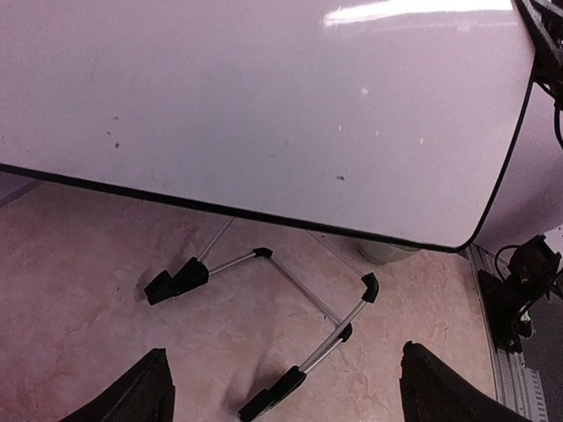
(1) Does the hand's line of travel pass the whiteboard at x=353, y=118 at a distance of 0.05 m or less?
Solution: no
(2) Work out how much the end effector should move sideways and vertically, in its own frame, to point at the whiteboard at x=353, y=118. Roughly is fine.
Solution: right 0.04 m; up 0.06 m
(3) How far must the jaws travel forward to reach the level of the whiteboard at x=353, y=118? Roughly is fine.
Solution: 0.13 m
